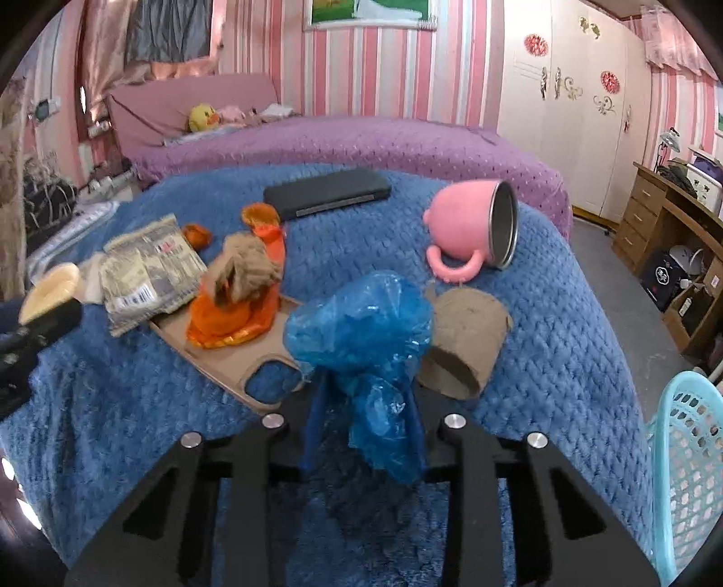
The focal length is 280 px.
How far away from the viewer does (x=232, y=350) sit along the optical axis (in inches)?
6.10

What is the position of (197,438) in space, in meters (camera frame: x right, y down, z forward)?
(-0.047, 0.041, 0.062)

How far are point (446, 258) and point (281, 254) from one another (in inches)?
5.69

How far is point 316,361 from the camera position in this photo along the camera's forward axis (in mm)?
105

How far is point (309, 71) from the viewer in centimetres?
217.3

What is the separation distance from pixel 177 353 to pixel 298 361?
3.97 inches

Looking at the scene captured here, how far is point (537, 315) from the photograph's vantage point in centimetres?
18.0

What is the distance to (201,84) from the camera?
55.35 inches

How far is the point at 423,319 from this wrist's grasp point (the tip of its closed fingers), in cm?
4.2

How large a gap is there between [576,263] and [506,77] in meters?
2.18

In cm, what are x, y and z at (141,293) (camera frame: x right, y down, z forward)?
(-17.5, -0.2, 17.0)

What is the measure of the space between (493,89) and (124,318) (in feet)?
9.33

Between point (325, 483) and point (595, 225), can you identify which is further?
point (595, 225)

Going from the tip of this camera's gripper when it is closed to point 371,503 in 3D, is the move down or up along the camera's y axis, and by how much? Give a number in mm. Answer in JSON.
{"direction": "down", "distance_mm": 53}

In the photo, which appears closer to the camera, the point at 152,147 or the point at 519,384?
the point at 519,384

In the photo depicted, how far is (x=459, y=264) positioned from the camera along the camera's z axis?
0.23 meters

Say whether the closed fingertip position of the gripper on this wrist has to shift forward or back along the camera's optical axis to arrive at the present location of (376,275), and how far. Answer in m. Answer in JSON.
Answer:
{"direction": "back", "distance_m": 0.020}

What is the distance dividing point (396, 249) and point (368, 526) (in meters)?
0.22

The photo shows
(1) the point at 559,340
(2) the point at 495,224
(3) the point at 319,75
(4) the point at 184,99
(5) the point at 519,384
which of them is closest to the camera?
(5) the point at 519,384

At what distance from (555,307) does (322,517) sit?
21.3 centimetres

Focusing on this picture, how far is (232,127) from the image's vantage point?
1.55 m

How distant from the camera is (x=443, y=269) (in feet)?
0.70

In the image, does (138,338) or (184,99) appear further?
(184,99)

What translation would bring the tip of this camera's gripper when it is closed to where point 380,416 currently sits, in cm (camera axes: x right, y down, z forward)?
(0.5, 0.6, -3.8)

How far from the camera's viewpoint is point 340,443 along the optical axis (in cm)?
11.8

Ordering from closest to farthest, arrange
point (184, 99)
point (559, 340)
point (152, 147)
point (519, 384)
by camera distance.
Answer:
point (519, 384)
point (559, 340)
point (152, 147)
point (184, 99)

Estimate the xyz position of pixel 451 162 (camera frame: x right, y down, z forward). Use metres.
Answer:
(0.291, -0.438, 0.804)
